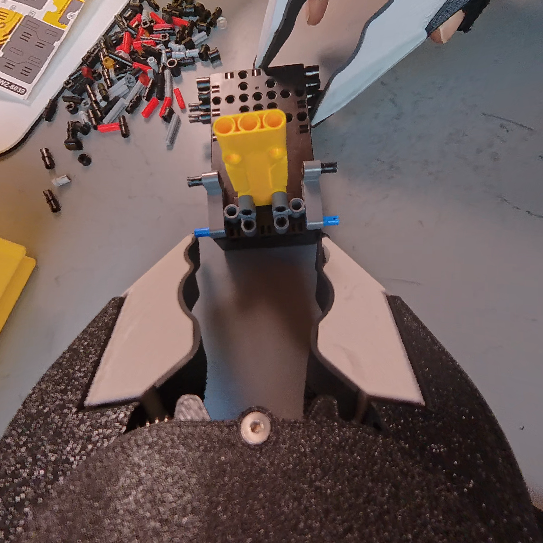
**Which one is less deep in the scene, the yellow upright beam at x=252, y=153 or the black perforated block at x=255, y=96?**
The yellow upright beam.

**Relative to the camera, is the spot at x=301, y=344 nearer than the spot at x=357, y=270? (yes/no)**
No.

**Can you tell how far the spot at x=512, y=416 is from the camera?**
13.2 cm.

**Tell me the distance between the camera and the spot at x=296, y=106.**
14.6 cm.

